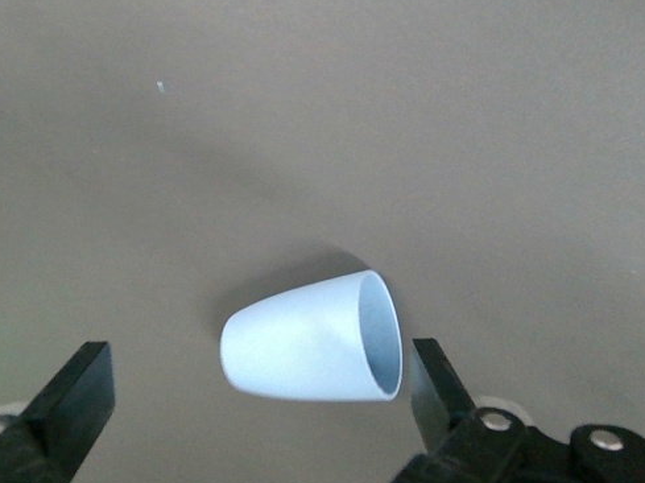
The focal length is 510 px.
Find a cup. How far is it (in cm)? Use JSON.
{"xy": [322, 339], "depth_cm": 28.8}
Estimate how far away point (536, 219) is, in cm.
31.6
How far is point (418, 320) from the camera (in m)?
0.348
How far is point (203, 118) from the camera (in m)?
0.360
